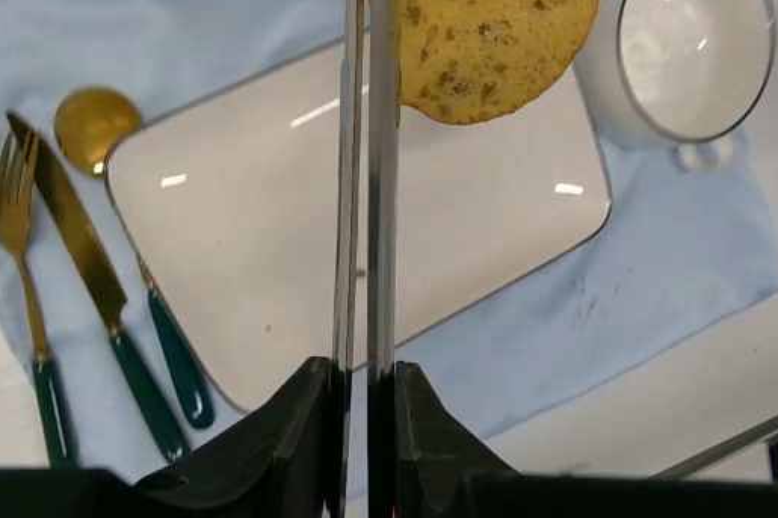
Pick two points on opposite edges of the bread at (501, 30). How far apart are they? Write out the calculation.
Real span ≈ 5.6 cm
Edges: (401, 30), (588, 30)
Apparent span = 588 − 401 = 187 px
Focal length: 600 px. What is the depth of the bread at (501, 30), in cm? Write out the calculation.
Depth = focal length × real span ÷ apparent span = 600 × 5.6 ÷ 187 = 18.0 cm
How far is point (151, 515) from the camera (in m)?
0.04
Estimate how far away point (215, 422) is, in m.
0.33
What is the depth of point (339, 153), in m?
0.31
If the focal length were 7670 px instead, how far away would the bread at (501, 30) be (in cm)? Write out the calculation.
Depth = focal length × real span ÷ apparent span = 7670 × 5.6 ÷ 187 = 229.7 cm
